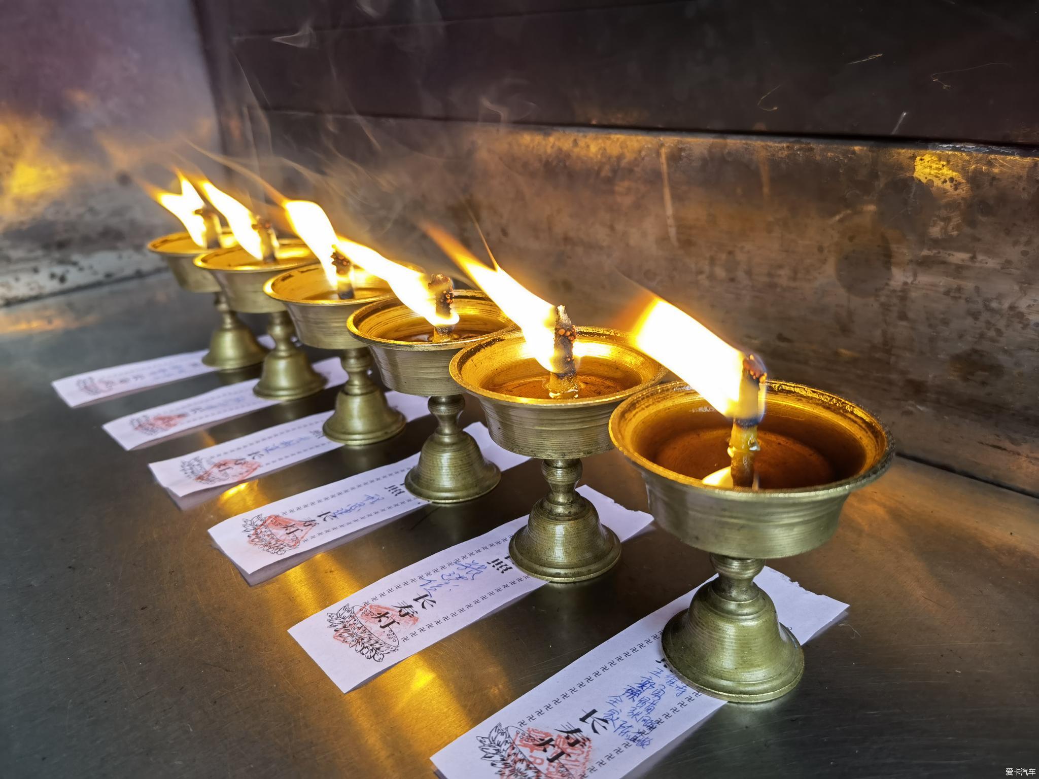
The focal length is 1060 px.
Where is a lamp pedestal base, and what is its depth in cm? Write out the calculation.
Position in the image: (733, 639)
Opposite edges: (711, 556), (765, 700)
Span in the image = √((765 - 711)² + (700 - 556)²) = 154 px
Physical span ≈ 4.1 cm
Depth = focal length · physical span / span in the image = 1060 · 4.1 / 154 = 28.2 cm
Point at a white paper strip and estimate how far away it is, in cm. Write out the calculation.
Position in the image: (429, 601)
Opposite edges: (311, 654), (647, 514)
Span in the image = √((647 - 311)² + (654 - 514)²) = 364 px
Physical span ≈ 11.1 cm
Depth = focal length · physical span / span in the image = 1060 · 11.1 / 364 = 32.3 cm
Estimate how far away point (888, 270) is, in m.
0.36
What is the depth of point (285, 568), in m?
0.35
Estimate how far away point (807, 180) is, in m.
0.37
